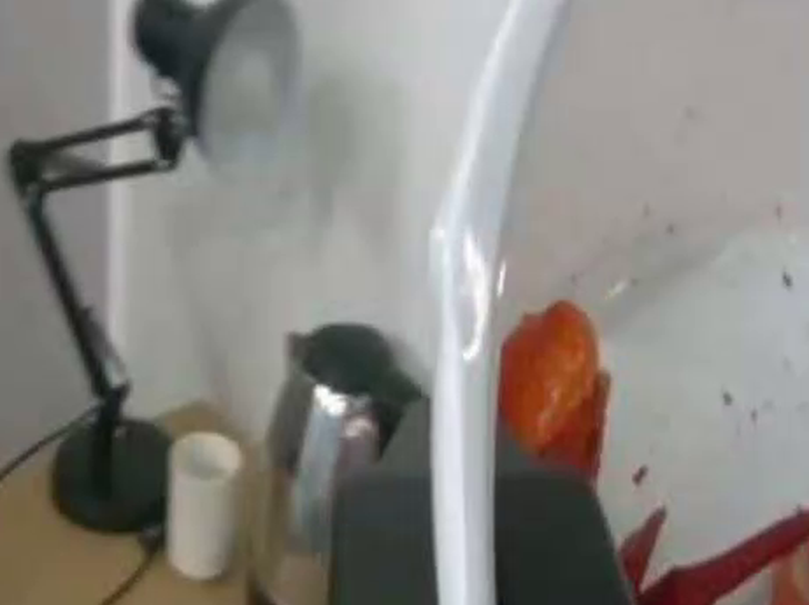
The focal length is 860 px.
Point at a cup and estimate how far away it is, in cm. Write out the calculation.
Position in the image: (206, 463)
Edge pixels: (169, 503), (237, 508)
Size in pixels = √((237 − 169)² + (508 − 503)²) = 68 px
Actual size ≈ 6.8 cm
Depth = focal length × actual size ÷ size in pixels = 860 × 6.8 ÷ 68 = 86.0 cm
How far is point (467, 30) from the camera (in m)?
0.717
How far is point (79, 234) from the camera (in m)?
1.255
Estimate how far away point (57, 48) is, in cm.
112.4
